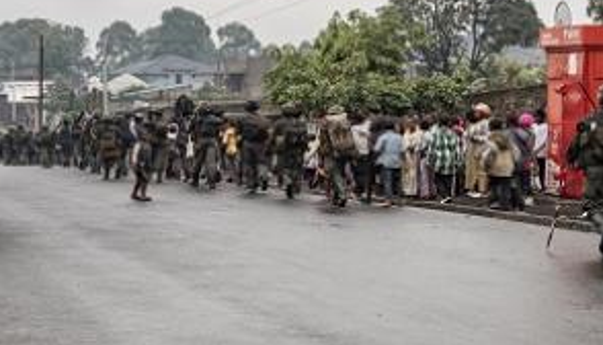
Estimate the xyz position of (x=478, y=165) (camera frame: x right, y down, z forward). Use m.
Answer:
(3.17, -0.13, 26.46)

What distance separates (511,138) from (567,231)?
4051 millimetres

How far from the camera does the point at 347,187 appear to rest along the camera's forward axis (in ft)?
89.7

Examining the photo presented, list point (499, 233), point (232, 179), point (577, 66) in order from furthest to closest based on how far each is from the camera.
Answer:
point (232, 179) > point (577, 66) > point (499, 233)

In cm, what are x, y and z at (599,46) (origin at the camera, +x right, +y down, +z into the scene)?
(474, -200, 2352)

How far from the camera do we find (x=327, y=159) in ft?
84.3

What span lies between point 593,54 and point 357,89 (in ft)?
55.2

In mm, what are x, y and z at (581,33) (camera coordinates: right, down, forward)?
(4446, -2198, 23504)

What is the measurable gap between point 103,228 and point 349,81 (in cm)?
2195

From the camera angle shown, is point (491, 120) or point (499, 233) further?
point (491, 120)

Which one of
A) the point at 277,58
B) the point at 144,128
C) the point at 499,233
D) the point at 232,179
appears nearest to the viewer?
the point at 499,233

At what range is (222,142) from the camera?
115 ft

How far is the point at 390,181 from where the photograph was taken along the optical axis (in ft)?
85.6

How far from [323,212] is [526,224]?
157 inches

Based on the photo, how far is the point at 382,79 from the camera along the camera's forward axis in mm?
41500

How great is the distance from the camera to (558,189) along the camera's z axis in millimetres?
24965

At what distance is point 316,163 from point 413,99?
9566 mm

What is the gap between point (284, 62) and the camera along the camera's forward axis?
46.4 meters

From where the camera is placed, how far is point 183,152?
36853 mm

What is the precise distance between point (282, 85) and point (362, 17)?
10.6 ft

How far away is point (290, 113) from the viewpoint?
28664 millimetres

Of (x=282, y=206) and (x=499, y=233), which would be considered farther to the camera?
(x=282, y=206)

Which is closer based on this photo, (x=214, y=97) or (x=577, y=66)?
(x=577, y=66)
